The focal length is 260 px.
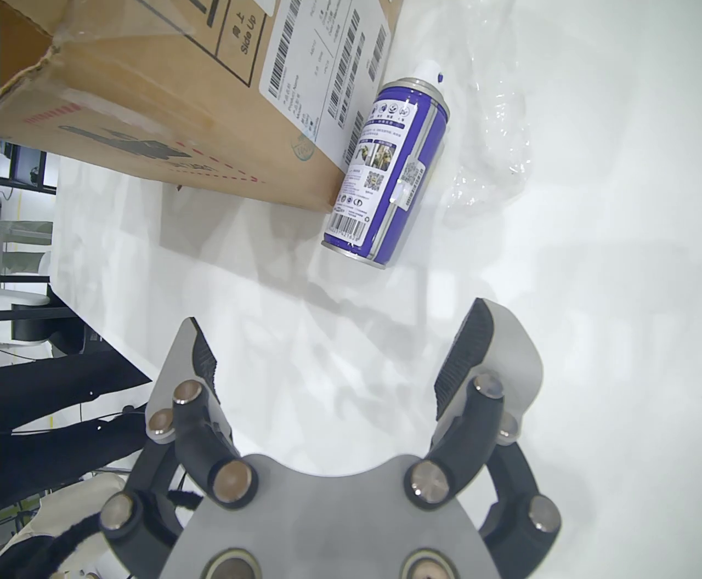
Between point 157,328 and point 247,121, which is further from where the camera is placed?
point 157,328

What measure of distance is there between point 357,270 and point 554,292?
0.403 feet

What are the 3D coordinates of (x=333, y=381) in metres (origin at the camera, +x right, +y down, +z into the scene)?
(-0.008, 0.072, 0.211)

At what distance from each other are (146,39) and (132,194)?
0.351 meters

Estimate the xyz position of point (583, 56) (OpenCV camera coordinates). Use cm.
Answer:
(13.5, -13.4, 12.8)

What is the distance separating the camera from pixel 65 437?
1.961 ft

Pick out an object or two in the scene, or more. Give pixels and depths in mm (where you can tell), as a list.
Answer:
- crumpled clear plastic film (494, 137)
- blue spray can (392, 175): 143 mm

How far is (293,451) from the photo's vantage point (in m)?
0.231

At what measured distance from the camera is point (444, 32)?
0.159m

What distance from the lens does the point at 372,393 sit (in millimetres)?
197

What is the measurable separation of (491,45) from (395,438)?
0.881ft

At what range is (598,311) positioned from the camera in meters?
0.135

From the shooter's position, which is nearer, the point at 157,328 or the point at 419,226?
the point at 419,226

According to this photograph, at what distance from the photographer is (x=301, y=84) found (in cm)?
12.4

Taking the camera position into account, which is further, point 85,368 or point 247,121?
point 85,368

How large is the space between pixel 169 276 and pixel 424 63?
319mm

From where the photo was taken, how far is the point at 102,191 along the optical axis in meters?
0.378

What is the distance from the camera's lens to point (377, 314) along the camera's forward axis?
0.631 ft
